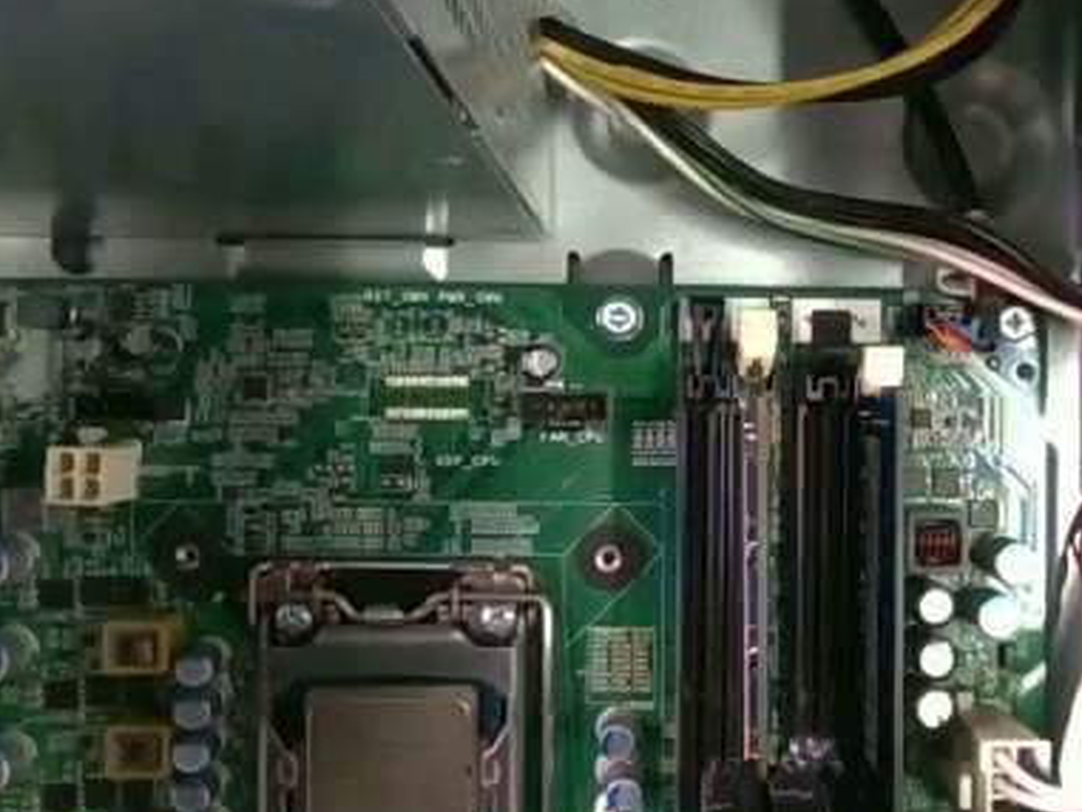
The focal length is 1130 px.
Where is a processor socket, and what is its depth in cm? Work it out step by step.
Location: (393, 762)
Edge pixels: (302, 783), (481, 783)
Size in the image = 481 − 302 = 179 px
Real size ≈ 3.1 cm
Depth = focal length × real size / size in the image = 1130 × 3.1 / 179 = 19.6 cm
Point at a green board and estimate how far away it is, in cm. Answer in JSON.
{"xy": [617, 410], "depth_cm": 20.5}
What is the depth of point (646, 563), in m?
0.20
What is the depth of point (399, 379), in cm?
20.3
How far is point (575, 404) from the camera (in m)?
0.20
